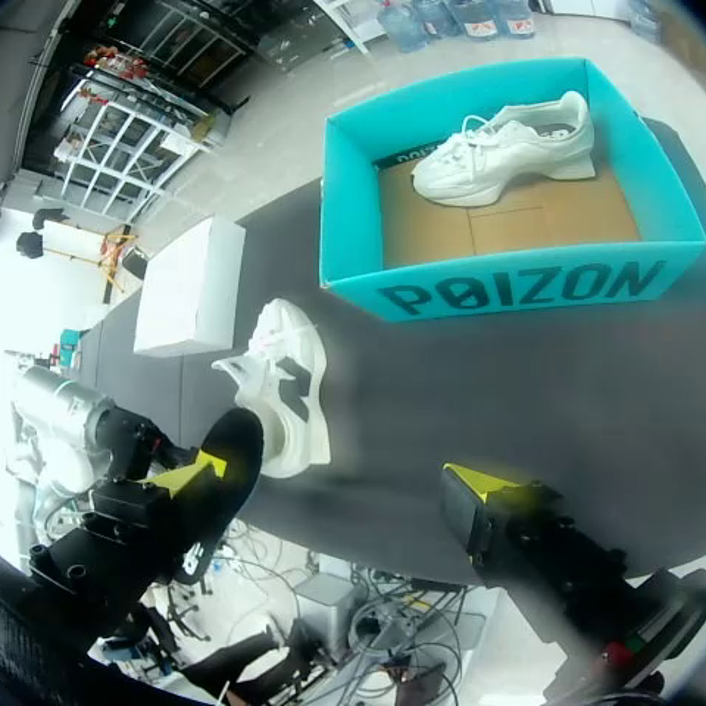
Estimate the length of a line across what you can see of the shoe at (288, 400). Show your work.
True span: about 23.1 cm
Edges: (255, 329), (319, 464)
Span in the image = sqrt((319 - 255)^2 + (464 - 329)^2) = 149 px
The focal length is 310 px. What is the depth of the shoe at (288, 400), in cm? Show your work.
Distance = focal length * true span / span in the image = 310 * 23.1 / 149 = 48.1 cm
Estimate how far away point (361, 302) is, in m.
0.353
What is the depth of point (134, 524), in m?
0.065
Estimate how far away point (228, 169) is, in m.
2.431
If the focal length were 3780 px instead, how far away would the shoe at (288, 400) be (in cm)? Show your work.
Distance = focal length * true span / span in the image = 3780 * 23.1 / 149 = 586.0 cm
